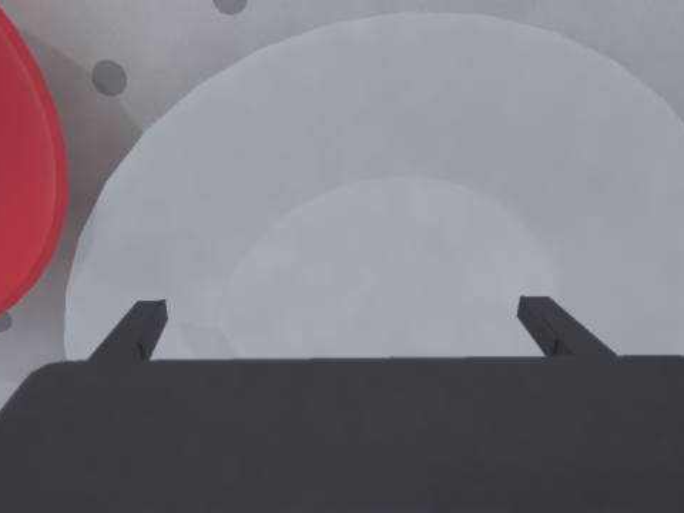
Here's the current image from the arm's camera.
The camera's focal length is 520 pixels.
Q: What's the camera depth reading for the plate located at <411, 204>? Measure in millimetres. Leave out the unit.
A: 161
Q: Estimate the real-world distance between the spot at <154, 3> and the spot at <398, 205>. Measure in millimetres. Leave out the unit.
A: 88
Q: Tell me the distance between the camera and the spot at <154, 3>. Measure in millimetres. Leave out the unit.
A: 136
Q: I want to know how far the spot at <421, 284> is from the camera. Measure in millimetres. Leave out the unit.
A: 172
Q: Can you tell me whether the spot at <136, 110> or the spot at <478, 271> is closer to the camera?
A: spot at <136, 110>
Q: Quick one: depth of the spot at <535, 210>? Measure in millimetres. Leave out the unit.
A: 163
